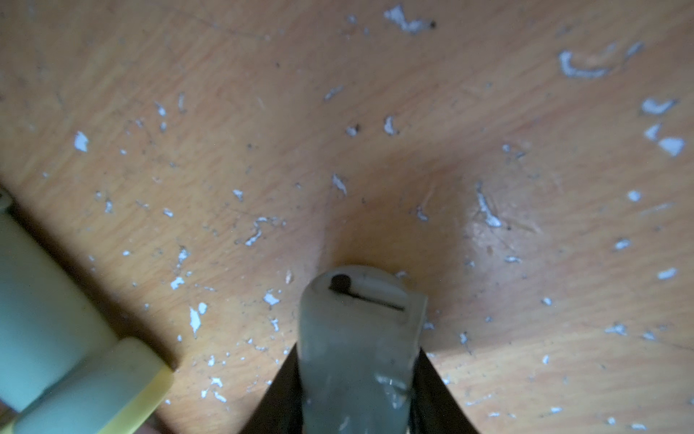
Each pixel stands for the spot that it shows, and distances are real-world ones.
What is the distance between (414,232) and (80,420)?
14.8 centimetres

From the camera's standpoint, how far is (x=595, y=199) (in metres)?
0.067

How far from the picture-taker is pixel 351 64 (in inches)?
2.61

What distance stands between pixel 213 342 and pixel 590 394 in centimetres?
15.7

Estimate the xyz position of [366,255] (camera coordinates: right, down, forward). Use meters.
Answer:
(0.007, 0.013, 0.086)

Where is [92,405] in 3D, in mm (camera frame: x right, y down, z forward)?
(-104, 72, 98)

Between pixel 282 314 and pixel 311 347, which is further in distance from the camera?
pixel 282 314

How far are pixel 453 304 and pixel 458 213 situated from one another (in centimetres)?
3.2

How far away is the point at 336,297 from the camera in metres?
0.070

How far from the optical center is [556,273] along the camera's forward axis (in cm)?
7.6

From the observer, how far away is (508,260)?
0.077 metres

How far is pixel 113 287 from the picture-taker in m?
0.116

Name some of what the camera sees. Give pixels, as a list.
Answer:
- pale flashlight (356,311)

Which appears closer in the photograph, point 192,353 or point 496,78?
point 496,78

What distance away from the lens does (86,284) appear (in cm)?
11.9

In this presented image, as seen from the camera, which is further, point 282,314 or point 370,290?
point 282,314

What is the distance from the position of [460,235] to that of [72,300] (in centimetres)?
16.5

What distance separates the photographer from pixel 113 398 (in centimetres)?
10.2
